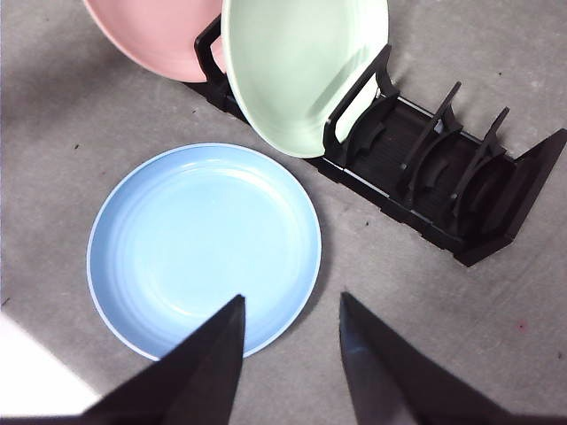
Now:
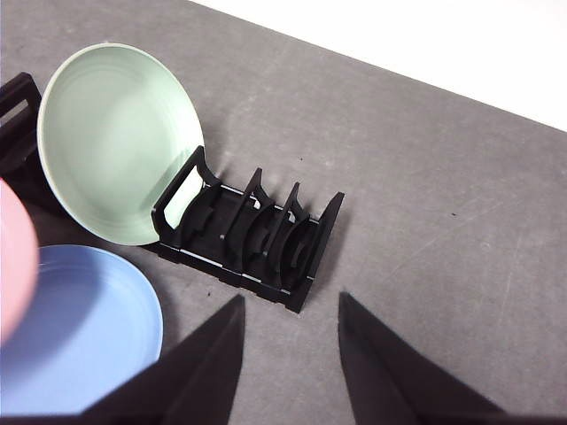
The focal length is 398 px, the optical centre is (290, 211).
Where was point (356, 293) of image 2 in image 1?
[544, 258]
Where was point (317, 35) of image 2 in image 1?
out of view
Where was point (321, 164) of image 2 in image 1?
[525, 83]
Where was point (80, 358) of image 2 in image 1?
[236, 263]
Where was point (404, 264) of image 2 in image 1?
out of view
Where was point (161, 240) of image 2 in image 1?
[325, 155]
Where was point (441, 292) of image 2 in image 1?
out of view
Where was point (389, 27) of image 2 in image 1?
out of view
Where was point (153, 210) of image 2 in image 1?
[328, 121]
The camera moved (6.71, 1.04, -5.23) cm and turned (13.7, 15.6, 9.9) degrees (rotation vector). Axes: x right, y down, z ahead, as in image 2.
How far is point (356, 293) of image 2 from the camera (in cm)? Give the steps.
In image 1: (544, 258)
Lens distortion: small
With the camera's turn undone = (544, 258) rotated by (-13.7, -15.6, -9.9) degrees = (430, 314)
Shift in x = 430 - 356 = 74 px
Pixels from centre = 430 - 290 = 140 px
Depth = (focal length * move right - pixels from centre * move ahead) / shift = (398 * 6.71 - 140 * (-5.23)) / 74 = (2670.58 - (-732.2)) / 74 = 3402.78 / 74 = 46.0 cm
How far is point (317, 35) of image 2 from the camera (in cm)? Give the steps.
In image 1: out of view, so can't triangulate
Estimated depth ~ 75.8 cm
